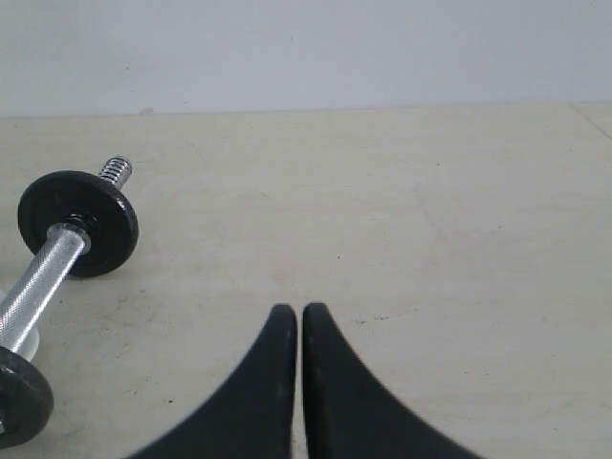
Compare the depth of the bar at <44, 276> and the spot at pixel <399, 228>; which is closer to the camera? The bar at <44, 276>
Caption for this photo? Dumbbell on a pale wooden surface
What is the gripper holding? Nothing visible.
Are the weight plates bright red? No, they're black.
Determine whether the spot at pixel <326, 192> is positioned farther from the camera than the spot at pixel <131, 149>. No
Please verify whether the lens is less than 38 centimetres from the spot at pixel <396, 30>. No
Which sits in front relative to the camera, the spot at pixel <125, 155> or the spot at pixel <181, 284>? The spot at pixel <181, 284>
